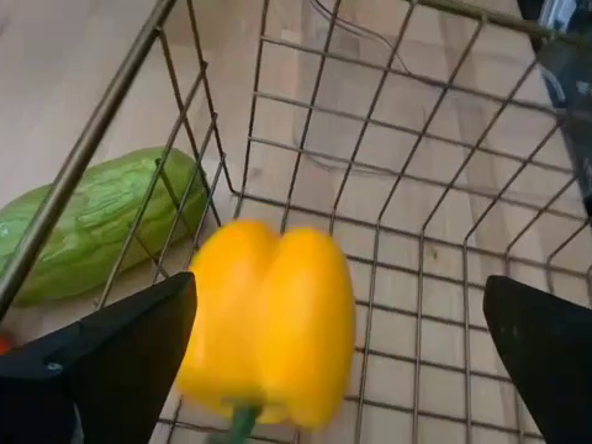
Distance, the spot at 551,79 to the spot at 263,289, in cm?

33.5 cm

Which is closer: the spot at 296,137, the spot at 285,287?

the spot at 285,287

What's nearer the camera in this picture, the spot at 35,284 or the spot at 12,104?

the spot at 35,284

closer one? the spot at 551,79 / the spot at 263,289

the spot at 263,289

